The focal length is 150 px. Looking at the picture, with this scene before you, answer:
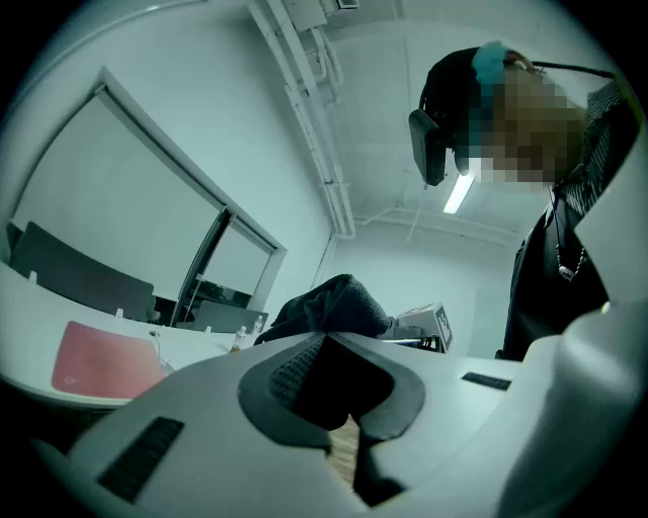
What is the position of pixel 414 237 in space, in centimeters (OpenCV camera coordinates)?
(133.4, -31.3, 203.7)

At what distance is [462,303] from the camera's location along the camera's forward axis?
5.004ft

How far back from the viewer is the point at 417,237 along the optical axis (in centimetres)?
202.2

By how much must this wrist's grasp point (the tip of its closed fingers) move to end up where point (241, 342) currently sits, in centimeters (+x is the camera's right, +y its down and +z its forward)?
(-42.2, 37.2, 55.4)

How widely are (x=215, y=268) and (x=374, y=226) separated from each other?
2.105 m

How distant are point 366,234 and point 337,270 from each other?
2.309 feet

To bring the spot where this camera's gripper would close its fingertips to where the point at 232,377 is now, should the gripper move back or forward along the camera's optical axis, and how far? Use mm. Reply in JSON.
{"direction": "back", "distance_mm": 62}

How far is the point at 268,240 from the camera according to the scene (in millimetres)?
1284

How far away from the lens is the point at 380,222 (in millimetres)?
2261

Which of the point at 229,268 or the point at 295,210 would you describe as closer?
the point at 229,268

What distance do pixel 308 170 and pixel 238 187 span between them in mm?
811

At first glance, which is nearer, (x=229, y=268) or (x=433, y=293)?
(x=229, y=268)

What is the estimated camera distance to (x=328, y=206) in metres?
1.935

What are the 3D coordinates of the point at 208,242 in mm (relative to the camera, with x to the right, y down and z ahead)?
(-740, -105, 846)

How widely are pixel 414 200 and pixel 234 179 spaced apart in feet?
6.290

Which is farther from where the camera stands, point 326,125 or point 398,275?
point 398,275

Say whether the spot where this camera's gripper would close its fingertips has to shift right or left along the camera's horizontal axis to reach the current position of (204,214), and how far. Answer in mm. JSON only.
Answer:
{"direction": "left", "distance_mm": 713}

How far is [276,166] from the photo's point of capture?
1033 mm

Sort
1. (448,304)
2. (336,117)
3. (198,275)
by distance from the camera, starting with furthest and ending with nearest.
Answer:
(448,304), (336,117), (198,275)

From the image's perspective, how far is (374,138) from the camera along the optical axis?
1.171m

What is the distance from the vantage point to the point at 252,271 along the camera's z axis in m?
1.252

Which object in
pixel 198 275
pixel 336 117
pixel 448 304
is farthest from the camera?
pixel 448 304

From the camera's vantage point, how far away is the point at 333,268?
2177mm

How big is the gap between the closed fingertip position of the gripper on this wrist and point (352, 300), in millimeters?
26

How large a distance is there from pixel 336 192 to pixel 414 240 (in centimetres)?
130.6

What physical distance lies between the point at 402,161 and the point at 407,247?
45.87 inches

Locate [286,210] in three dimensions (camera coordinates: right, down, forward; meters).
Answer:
(-0.320, -0.409, 1.259)
